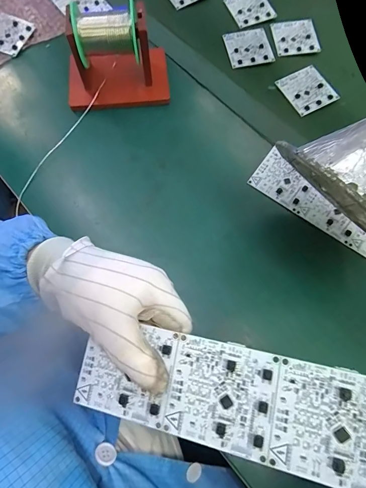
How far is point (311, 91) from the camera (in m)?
0.443
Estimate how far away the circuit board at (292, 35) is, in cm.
48.6
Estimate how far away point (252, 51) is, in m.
0.468
